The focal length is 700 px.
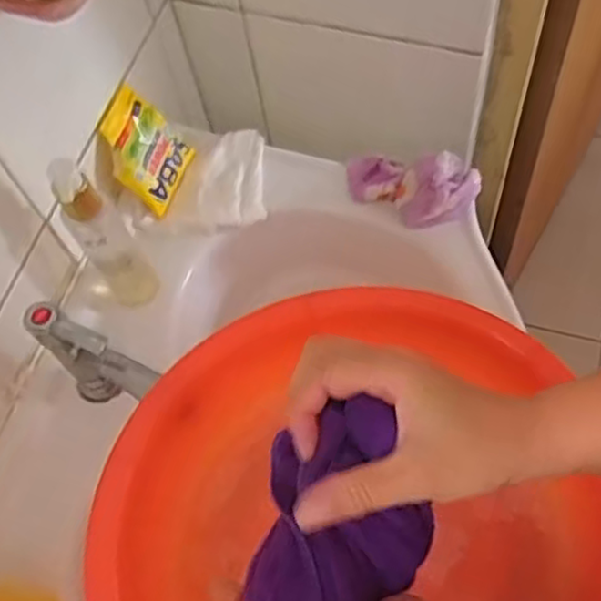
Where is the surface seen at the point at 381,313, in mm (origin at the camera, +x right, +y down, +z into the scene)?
(67, 12, 553)

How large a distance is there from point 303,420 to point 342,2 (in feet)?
1.733

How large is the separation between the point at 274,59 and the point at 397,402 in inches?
22.89

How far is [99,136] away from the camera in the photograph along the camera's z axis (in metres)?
0.702

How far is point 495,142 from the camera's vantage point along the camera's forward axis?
855 mm

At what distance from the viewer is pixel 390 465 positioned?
0.304 metres

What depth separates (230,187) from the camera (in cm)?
74.2

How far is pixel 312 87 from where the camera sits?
0.825 m

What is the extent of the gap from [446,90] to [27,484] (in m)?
0.570

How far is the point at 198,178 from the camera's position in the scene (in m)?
0.762

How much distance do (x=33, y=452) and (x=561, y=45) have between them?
0.719m

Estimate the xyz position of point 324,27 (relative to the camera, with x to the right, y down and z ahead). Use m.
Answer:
(0.032, -0.271, 0.747)

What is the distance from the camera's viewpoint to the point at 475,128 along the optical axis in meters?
0.809

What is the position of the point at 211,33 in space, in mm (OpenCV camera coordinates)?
(-84, -276, 799)

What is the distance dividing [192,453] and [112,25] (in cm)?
40.3

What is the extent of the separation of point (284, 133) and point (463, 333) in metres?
0.444

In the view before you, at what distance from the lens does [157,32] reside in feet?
2.608

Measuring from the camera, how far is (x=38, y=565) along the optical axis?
627 millimetres
